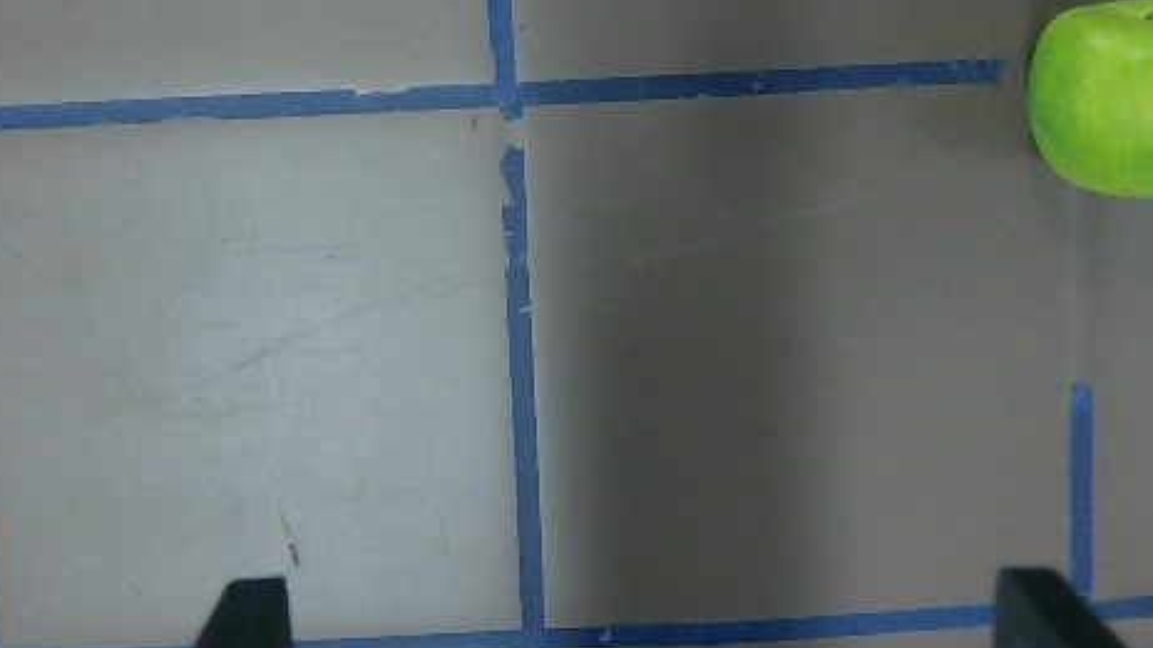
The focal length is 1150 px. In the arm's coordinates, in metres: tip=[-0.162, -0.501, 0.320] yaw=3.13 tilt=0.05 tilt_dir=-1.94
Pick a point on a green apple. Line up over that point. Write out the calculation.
Green apple: pixel (1149, 85)
Going straight down, the gripper lands at: (567, 270)
Gap right in the image ≈ 0.206 m
Gap up in the image ≈ 0.072 m
Image right, in the arm's axes = (cos(yaw), sin(yaw)) = (cos(3.13), sin(3.13)) = (-1.000, 0.012)
Image up, in the arm's axes = (-sin(yaw), cos(yaw)) = (-0.012, -1.000)
Move = gap right · image right + gap up · image up = 0.206 · (-1.000, 0.012) + 0.072 · (-0.012, -1.000) = (-0.207, -0.070) m
New position = tip + move = (-0.162, -0.501) + (-0.207, -0.070) = (-0.369, -0.571) m
Distance to move = √((-0.207)² + (-0.070)²) = 0.219 m
Already lined up (within 0.02 m)? 0.219 ≥ 0.02, so no
